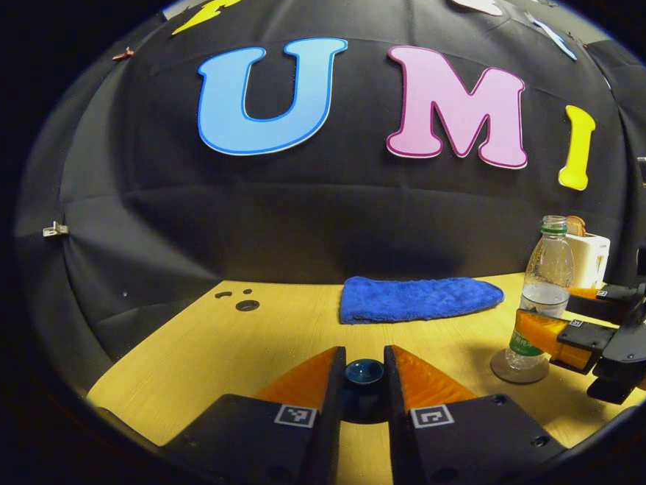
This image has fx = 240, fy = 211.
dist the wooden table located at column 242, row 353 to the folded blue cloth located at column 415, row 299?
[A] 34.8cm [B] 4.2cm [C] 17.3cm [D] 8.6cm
A
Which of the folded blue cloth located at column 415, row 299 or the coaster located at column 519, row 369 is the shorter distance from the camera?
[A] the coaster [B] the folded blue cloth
A
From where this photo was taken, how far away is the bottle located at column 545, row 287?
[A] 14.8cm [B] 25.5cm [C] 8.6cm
A
